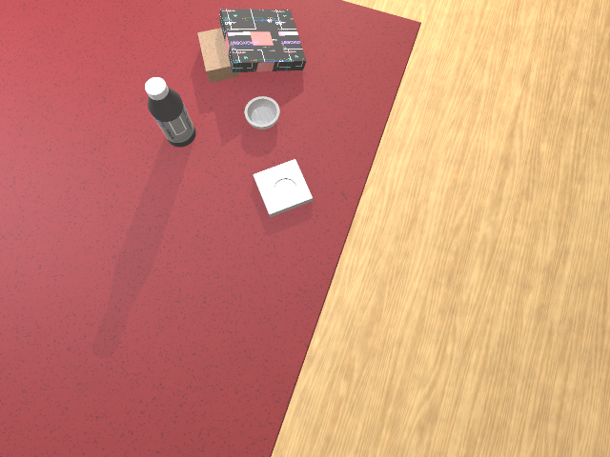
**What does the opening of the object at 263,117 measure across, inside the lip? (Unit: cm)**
5.1

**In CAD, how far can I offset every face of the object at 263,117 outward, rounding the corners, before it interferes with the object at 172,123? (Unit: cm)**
8.9

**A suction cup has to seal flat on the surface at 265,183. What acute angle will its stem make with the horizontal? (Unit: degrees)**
90

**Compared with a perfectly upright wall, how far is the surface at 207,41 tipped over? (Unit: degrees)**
90

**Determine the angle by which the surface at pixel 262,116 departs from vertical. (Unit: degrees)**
90

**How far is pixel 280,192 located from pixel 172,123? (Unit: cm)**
19.9

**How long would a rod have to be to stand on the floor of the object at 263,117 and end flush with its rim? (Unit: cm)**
1.6

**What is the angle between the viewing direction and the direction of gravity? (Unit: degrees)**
18

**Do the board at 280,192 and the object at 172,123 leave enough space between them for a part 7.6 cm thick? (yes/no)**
yes

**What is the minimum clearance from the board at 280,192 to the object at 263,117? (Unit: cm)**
7.1

